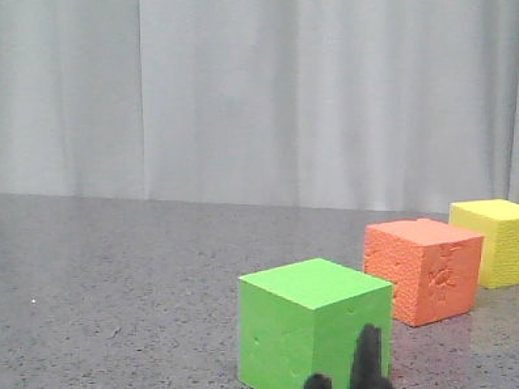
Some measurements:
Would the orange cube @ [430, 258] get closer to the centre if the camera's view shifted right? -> yes
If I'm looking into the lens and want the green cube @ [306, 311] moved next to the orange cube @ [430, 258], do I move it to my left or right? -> left
